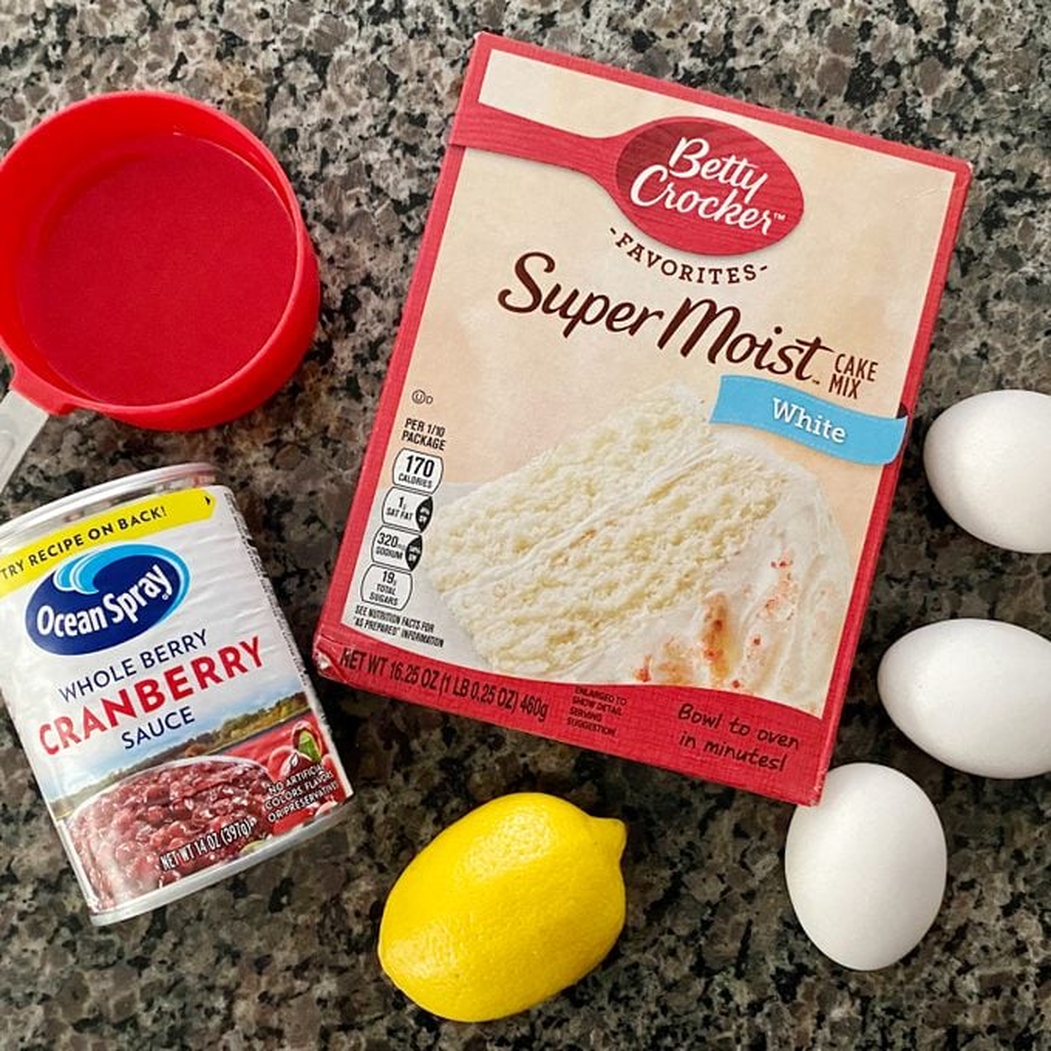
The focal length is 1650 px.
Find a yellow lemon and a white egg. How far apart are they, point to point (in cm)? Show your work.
Yellow lemon: at (506, 908), depth ≈ 46.3 cm
White egg: at (866, 866), depth ≈ 47.5 cm
Gap in the image plane ≈ 10.4 cm
Depth gap = 47.5 − 46.3 = 1.2 cm
Straight-line distance = √(gap in the image plane² + depth gap²) = √(10.4² + 1.2²) = 10.5 cm
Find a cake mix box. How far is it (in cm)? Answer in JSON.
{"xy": [643, 419], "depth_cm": 48.3}
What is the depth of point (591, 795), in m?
0.516
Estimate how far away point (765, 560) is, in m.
0.482
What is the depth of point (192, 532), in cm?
46.0
